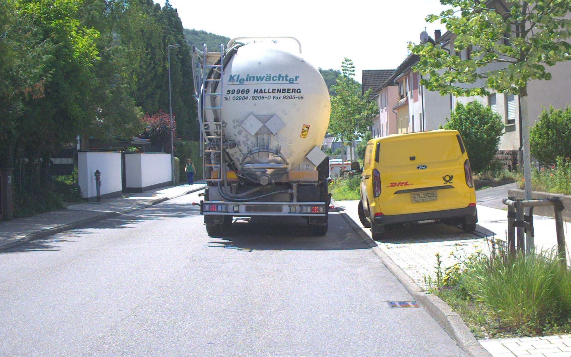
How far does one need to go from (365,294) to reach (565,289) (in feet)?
11.2

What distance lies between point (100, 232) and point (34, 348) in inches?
563

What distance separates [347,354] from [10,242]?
489 inches

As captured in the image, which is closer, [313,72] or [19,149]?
[313,72]

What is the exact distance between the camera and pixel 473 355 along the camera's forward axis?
8.05m

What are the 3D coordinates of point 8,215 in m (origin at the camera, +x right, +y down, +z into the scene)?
(-6.77, 0.99, 25.06)

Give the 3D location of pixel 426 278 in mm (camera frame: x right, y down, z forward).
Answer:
(1815, 1312, 12981)

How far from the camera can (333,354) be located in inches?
318

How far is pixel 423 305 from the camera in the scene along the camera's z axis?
1085 centimetres

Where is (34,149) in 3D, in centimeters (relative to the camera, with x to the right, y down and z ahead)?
(-694, -70, 2832)

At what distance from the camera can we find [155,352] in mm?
8183

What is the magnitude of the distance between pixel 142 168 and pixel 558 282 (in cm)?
4073

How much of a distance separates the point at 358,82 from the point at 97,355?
106ft

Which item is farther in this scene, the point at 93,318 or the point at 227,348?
the point at 93,318

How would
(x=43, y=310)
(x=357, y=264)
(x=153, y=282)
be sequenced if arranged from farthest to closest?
(x=357, y=264) > (x=153, y=282) > (x=43, y=310)

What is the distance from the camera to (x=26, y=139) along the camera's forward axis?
26306 millimetres

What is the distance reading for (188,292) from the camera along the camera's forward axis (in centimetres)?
1189

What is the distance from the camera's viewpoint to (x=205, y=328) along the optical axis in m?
9.36

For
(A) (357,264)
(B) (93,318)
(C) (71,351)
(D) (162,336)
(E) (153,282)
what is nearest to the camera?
(C) (71,351)

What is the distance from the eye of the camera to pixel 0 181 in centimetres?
2392

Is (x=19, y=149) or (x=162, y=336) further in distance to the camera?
(x=19, y=149)

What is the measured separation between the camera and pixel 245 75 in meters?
18.5

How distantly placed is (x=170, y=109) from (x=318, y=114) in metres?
52.5
